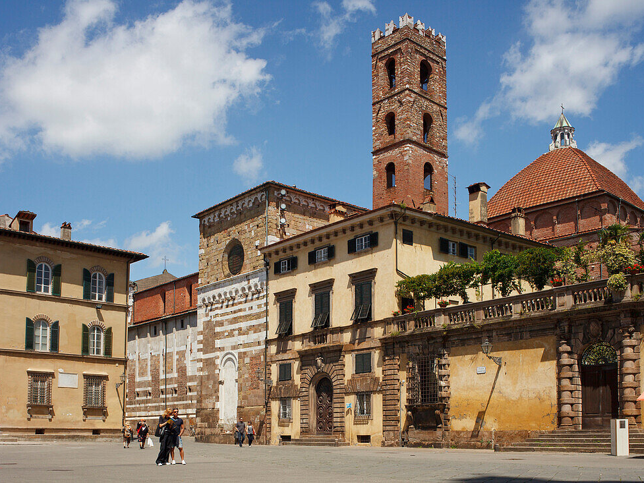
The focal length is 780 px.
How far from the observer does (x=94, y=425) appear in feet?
137

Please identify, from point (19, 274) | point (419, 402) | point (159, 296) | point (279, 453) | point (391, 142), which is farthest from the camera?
point (159, 296)

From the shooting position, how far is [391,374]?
34.3 m

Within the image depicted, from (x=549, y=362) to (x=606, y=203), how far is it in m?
25.7

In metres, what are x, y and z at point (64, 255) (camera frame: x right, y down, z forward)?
(-14.20, 0.80, 42.55)

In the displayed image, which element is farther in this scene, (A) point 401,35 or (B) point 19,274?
(A) point 401,35

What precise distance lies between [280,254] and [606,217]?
22021mm

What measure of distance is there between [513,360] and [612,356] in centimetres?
387

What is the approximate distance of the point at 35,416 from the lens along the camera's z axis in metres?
39.4

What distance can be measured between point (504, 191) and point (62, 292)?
3398cm

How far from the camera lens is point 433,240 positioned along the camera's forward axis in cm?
3714

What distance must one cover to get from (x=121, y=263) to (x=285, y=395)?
12929mm

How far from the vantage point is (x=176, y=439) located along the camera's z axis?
20523mm

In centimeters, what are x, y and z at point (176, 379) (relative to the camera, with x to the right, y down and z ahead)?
(-1016, 966, 5388)

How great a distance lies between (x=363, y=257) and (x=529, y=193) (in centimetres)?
2373

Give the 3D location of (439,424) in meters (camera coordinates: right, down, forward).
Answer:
(4.84, 7.49, 31.91)

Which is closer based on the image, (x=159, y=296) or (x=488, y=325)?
(x=488, y=325)

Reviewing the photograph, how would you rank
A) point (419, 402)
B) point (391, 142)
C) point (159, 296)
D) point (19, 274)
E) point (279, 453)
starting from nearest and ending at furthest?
point (279, 453) → point (419, 402) → point (19, 274) → point (391, 142) → point (159, 296)

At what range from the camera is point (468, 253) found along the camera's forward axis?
1513 inches

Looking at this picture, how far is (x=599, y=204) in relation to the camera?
51013mm

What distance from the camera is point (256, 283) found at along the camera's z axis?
43.7 metres

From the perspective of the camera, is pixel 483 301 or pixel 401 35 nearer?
pixel 483 301

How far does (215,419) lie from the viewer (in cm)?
4595
